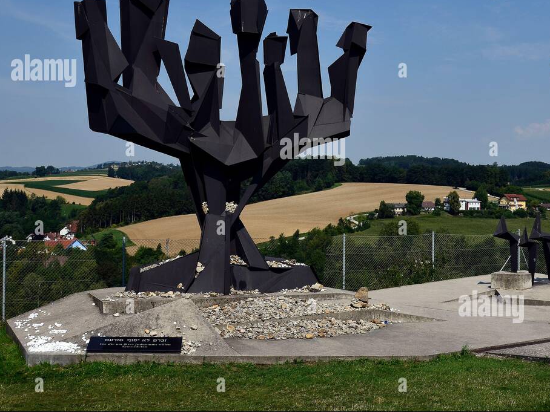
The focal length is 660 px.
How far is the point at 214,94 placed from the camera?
14.1m

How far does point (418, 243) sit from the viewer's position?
21496mm

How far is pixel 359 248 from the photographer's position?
20786mm

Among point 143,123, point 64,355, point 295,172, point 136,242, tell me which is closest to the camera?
point 64,355

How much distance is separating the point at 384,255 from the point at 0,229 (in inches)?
895

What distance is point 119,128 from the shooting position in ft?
43.7

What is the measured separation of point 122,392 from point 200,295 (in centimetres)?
541

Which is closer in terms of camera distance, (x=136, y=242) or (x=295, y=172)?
(x=136, y=242)

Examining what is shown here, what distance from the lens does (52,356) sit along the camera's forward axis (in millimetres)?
9876

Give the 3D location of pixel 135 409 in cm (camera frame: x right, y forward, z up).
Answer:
(-148, 725, -216)

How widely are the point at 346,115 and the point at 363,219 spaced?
24531mm

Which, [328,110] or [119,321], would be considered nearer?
[119,321]

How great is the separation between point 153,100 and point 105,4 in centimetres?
211

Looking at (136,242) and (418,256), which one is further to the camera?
(136,242)

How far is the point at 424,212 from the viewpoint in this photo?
4437cm

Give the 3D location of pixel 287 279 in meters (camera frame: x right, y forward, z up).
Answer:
(0.28, 14.91, -1.65)

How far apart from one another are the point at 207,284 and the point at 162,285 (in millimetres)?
1010

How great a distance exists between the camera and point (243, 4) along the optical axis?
1378cm

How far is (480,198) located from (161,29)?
38994 millimetres

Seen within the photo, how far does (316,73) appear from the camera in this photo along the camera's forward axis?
1528 centimetres

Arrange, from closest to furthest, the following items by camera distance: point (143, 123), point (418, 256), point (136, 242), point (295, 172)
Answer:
point (143, 123) → point (418, 256) → point (136, 242) → point (295, 172)

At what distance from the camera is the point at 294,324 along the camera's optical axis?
469 inches

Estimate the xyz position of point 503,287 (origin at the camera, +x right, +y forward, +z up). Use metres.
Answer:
(6.14, 17.65, -2.21)
